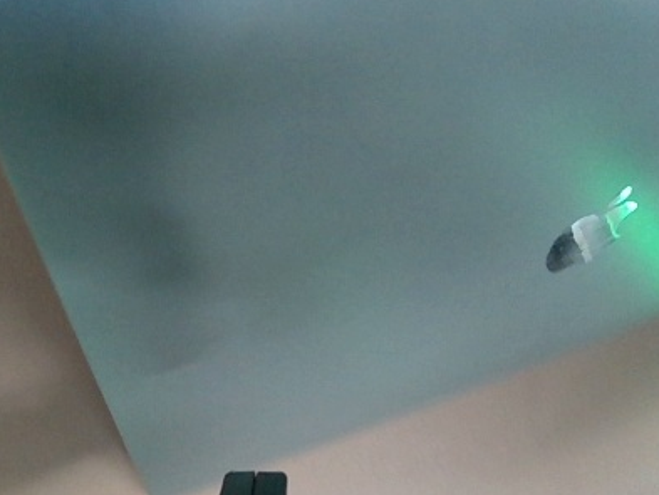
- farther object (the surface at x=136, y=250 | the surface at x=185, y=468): The surface at x=185, y=468.
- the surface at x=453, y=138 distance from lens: 0.209 m.
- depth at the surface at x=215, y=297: 0.211 m.
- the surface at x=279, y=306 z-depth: 0.224 m.
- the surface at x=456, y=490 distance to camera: 0.328 m.
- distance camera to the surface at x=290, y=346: 0.238 m.
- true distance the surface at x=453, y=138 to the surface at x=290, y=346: 0.093 m.
